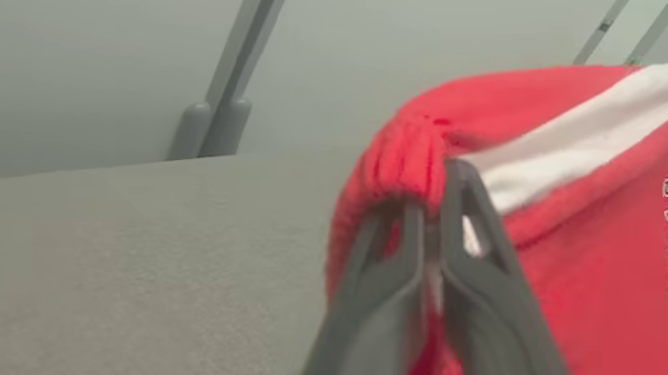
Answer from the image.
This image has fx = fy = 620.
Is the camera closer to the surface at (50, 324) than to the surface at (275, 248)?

Yep.

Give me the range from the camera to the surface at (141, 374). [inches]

16.2 inches.

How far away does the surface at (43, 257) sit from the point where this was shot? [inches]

18.1 inches.

